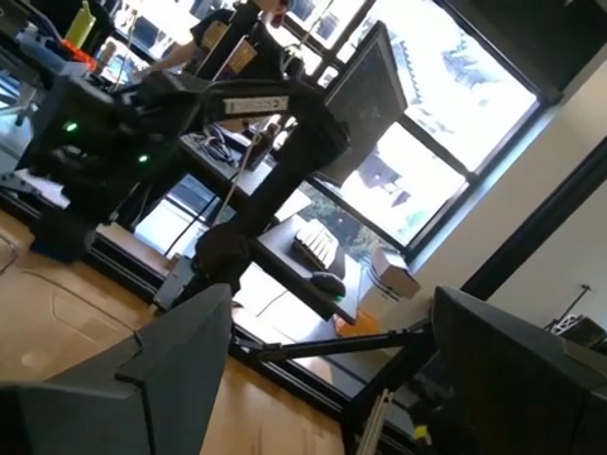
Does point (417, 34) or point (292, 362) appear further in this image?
point (417, 34)

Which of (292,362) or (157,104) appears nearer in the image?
(157,104)

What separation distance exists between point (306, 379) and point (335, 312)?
1.095 feet

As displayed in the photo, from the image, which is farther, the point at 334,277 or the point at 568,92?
the point at 568,92

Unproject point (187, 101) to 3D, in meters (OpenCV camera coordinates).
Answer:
(-0.133, -0.144, 0.464)

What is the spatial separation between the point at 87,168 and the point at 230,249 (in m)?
0.28

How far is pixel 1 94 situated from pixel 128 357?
11.770ft

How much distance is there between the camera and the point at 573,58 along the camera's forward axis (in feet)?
10.47

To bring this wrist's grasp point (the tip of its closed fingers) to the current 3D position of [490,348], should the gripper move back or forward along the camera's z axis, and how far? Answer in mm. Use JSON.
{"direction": "back", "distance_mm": 33}

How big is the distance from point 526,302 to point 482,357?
13.077 feet

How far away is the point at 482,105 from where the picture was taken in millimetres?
3435

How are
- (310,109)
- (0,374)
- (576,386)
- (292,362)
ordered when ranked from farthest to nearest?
(292,362) > (310,109) > (0,374) > (576,386)

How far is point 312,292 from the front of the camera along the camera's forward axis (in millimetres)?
1100

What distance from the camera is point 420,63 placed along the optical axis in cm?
335.4

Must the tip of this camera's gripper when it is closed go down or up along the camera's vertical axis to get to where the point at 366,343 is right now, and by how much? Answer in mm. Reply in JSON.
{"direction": "down", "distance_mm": 181}

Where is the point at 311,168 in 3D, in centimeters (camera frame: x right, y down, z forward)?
(1.2, -9.1, 63.8)

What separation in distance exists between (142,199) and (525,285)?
3681mm

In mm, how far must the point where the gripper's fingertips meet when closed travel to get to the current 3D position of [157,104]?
417

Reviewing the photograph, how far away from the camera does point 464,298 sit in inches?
3.75

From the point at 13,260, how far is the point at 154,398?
2.015 ft

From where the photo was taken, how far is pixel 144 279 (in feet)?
2.28

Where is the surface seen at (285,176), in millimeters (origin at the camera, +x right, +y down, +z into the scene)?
(-30, -80, 643)

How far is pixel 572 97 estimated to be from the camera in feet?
10.35

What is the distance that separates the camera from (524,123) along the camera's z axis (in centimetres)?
341.8

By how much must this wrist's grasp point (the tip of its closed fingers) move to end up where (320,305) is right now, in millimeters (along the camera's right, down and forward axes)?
(39, 189, 990)

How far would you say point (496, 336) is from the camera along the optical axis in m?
0.08

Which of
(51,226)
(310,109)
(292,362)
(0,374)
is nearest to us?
(0,374)
